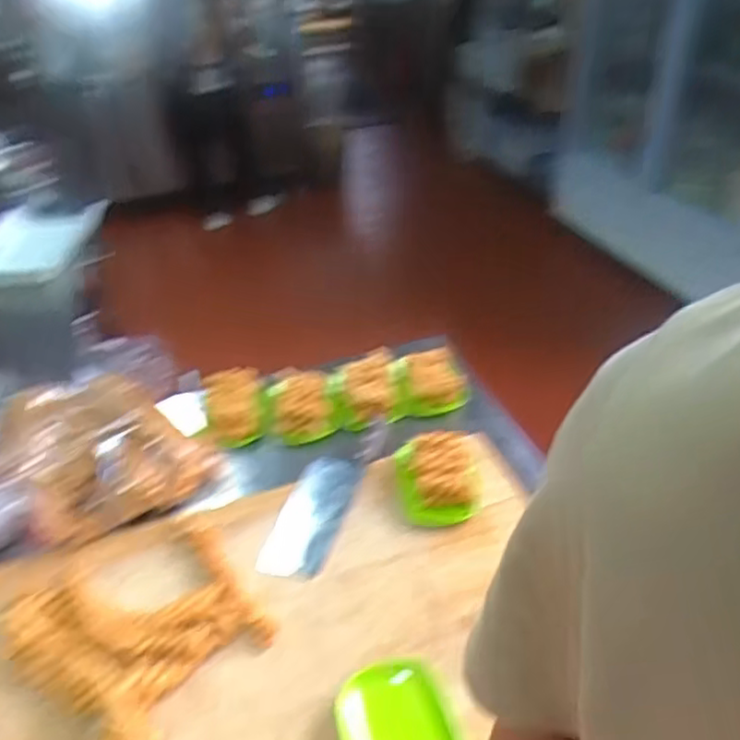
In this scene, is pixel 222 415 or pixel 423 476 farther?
pixel 222 415

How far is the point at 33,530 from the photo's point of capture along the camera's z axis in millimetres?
962

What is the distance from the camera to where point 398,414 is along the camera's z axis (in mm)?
1210

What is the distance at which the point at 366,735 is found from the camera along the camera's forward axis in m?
0.711

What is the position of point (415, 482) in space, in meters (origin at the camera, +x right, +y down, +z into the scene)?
(0.067, 0.165, 1.000)

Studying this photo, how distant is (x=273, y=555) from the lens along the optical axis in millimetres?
965

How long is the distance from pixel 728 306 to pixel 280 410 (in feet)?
3.274

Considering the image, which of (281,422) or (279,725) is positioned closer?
(279,725)

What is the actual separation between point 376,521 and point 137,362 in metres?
1.420

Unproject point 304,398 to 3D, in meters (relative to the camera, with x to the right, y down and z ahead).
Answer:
(-0.113, 0.049, 1.177)

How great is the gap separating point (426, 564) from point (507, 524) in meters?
0.139

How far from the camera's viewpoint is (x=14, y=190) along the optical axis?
7.465 ft

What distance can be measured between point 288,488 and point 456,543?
0.282 m

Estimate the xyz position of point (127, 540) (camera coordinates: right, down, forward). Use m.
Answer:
(-0.357, 0.251, 1.000)

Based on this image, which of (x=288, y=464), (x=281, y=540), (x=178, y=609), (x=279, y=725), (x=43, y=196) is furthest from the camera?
(x=43, y=196)

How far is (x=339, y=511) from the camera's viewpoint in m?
1.019

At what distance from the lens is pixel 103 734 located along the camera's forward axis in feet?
2.372

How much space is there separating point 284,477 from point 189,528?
183mm

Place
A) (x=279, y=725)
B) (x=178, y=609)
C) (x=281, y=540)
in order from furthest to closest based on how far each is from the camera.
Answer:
1. (x=281, y=540)
2. (x=178, y=609)
3. (x=279, y=725)

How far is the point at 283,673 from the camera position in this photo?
31.62 inches

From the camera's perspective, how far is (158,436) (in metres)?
1.028

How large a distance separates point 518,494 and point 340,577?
1.002 feet
